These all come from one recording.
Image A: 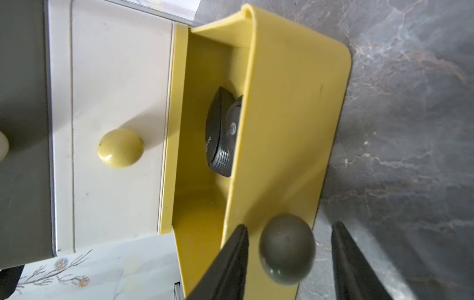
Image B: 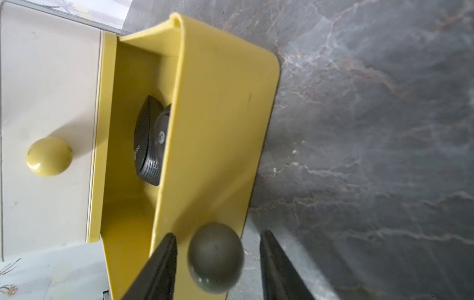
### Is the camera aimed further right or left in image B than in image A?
right

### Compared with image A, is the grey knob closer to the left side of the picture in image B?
yes

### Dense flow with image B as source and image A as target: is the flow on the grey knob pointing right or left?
right

